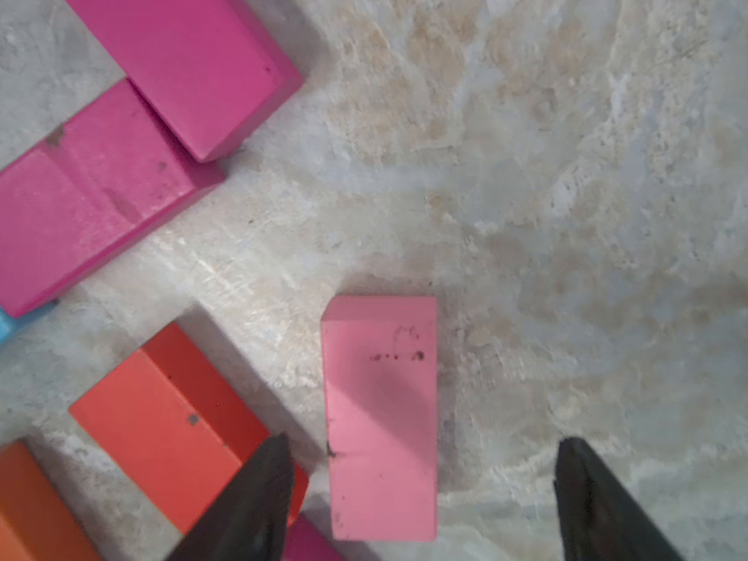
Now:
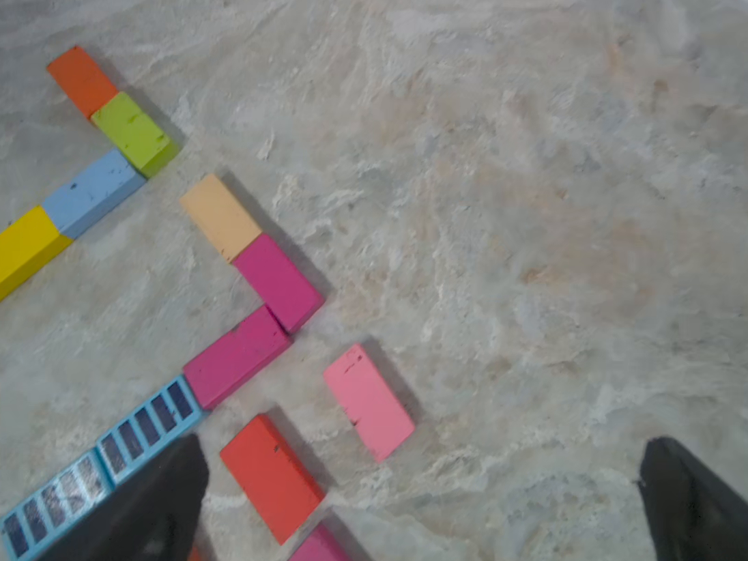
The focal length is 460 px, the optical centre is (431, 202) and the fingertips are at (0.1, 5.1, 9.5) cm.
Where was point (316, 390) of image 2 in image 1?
[284, 290]
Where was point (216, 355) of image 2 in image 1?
[16, 201]
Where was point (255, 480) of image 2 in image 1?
[153, 446]
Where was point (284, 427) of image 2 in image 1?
[219, 352]
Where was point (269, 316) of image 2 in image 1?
[145, 114]
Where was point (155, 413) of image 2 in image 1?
out of view
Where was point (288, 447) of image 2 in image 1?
[231, 389]
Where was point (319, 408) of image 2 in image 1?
[292, 327]
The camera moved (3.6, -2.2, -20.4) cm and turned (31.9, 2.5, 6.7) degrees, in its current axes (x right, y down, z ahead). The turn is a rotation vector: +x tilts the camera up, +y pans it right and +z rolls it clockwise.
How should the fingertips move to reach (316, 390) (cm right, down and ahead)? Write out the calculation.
Same point in image 1: (284, 290)
Lens distortion: small
Without the rotation = (284, 290) rotated by (-31.9, -2.5, -6.7) degrees = (238, 661)
Shift in y = 661 - 390 = 271 px
Pixels from centre = 661 - 202 = 459 px
Depth = (focal length * move down - pixels from centre * move ahead) / shift = (460 * (-2.2) - 459 * (-20.4)) / 271 = (-1012 - (-9363.6)) / 271 = 8351.6 / 271 = 30.8 cm
Right of the camera: about -7.7 cm
Down from the camera: about 11.8 cm
Offset = (right, down, depth) - fingertips = (-7.7, 11.8, 30.8) - (0.1, 5.1, 9.5) = (-7.8, 6.7, 21.3) cm
Between the fingers? no
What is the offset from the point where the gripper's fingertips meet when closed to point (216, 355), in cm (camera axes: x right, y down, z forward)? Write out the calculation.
Same point in image 1: (16, 201)
Lens distortion: small
Without the rotation = (16, 201) rotated by (-31.9, -2.5, -6.7) degrees = (-100, 564)
Shift in x = -100 - 216 = -316 px
Pixels from centre = -100 - 431 = -531 px
Depth = (focal length * move right - pixels from centre * move ahead) / shift = (460 * 3.6 - (-531) * (-20.4)) / (-316) = (1656 - 10832.4) / (-316) = -9176.4 / (-316) = 29.0 cm
Right of the camera: about -13.5 cm
Down from the camera: about 9.0 cm
Offset = (right, down, depth) - fingertips = (-13.5, 9.0, 29.0) - (0.1, 5.1, 9.5) = (-13.6, 3.9, 19.5) cm
Between the fingers? no
